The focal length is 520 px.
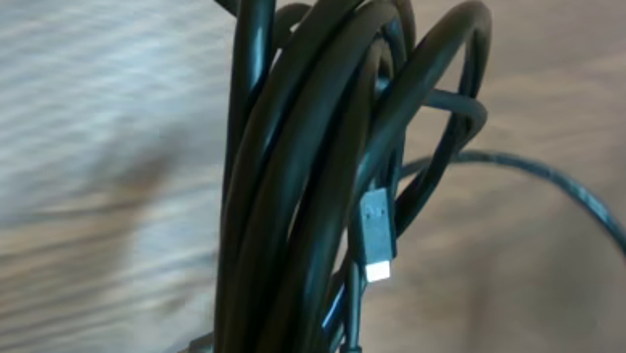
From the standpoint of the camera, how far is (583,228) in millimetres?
315

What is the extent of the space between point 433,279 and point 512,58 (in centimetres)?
12.6

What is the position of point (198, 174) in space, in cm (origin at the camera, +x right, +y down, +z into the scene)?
(-5.1, -0.1, 22.6)

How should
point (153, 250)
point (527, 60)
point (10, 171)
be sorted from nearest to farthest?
1. point (10, 171)
2. point (153, 250)
3. point (527, 60)

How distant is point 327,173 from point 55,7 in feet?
0.63

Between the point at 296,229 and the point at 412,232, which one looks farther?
the point at 412,232

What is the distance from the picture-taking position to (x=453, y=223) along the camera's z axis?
280mm

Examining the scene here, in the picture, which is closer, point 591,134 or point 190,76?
point 190,76

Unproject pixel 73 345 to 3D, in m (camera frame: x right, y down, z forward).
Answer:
(-0.099, 0.070, 0.202)

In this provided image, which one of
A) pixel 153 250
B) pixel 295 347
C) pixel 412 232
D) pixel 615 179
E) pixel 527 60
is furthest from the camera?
pixel 615 179

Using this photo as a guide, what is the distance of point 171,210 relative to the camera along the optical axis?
0.723ft

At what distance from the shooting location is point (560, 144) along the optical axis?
31.0 cm

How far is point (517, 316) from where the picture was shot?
295mm

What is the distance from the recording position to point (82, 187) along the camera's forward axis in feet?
0.67

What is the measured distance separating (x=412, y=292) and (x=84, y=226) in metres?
0.16

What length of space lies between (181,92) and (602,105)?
241 millimetres

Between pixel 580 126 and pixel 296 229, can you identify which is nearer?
pixel 296 229

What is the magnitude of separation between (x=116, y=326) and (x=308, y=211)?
0.18 meters

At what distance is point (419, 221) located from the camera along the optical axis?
0.27m

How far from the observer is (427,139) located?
274mm

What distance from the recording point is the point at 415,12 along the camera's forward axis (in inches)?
10.81

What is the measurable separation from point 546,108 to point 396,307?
0.455ft

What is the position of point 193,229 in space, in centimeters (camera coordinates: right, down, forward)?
(-5.2, 2.3, 22.4)
